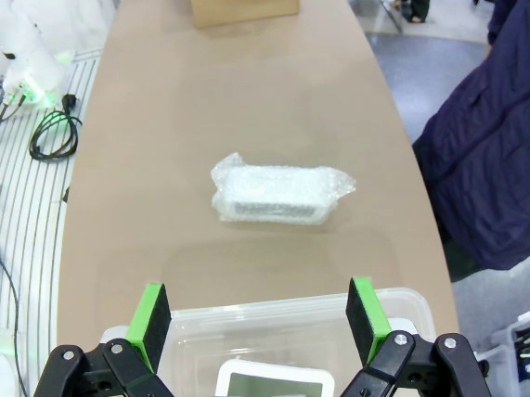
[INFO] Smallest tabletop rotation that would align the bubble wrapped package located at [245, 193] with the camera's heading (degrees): 79
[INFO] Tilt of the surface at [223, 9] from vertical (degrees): 0
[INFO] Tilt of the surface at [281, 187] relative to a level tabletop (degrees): 4
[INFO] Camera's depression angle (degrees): 65
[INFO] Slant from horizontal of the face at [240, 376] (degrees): 1
